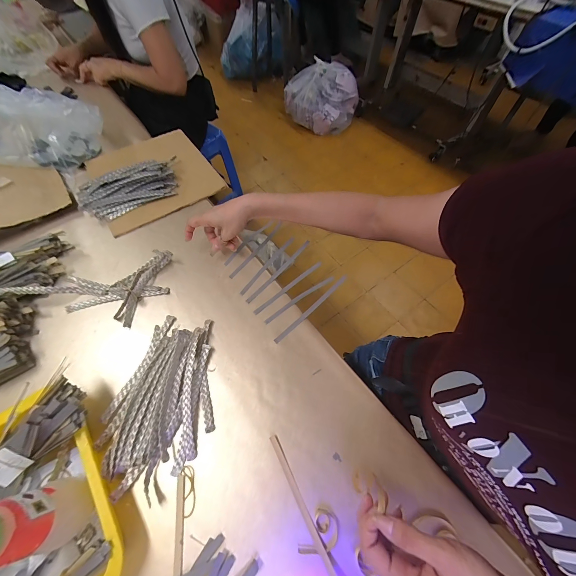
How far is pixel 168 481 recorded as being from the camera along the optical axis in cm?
34.3

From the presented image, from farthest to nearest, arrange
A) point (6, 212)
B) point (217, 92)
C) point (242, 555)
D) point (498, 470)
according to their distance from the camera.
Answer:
point (217, 92) > point (6, 212) > point (242, 555) > point (498, 470)

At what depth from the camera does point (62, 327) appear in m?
0.448

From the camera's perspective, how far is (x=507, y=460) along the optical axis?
0.665ft

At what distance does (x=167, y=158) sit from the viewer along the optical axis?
25.98 inches

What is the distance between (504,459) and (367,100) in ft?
8.414

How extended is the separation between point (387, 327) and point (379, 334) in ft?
0.167

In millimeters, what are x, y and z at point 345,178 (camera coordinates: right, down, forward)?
(373, -709, 1704)

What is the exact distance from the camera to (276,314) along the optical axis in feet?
1.519

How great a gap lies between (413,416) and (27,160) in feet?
3.134

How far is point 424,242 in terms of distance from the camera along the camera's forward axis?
31.7cm

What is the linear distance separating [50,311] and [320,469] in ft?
1.686

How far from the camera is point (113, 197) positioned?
0.562m

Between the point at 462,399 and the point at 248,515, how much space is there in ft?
0.970

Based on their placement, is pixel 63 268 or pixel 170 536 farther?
pixel 63 268

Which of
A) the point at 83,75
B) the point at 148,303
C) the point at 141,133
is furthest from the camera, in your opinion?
the point at 83,75

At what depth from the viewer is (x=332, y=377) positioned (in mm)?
410

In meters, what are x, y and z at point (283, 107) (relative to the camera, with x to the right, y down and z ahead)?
(-0.035, -1.464, 2.121)

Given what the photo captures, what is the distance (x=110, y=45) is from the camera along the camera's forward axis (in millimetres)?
818

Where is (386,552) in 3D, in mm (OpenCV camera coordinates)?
(89, 241, 238)

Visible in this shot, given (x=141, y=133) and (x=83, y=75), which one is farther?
(x=83, y=75)

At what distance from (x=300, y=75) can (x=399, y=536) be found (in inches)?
99.52

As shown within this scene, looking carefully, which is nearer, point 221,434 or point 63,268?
point 221,434
